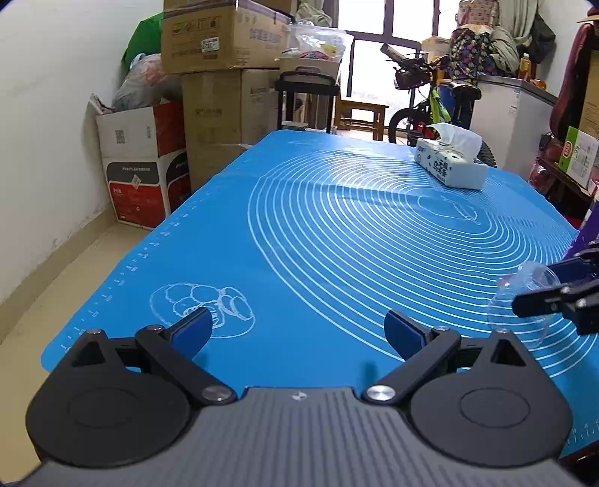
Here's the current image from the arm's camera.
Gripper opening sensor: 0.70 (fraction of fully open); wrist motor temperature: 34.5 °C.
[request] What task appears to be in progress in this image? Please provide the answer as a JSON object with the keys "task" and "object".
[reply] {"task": "handling a clear object at the right side of the table", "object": "clear, round, cup-like item"}
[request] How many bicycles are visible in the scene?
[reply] There is one bicycle visible in the scene.
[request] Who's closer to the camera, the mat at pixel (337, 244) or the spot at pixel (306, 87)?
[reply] The mat
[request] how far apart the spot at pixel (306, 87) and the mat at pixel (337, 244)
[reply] 26.5 inches
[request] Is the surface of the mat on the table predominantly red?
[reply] No, it is not.
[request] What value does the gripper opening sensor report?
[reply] 0.70 of fully open.
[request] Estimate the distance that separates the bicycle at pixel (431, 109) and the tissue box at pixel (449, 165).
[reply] 42.5 inches
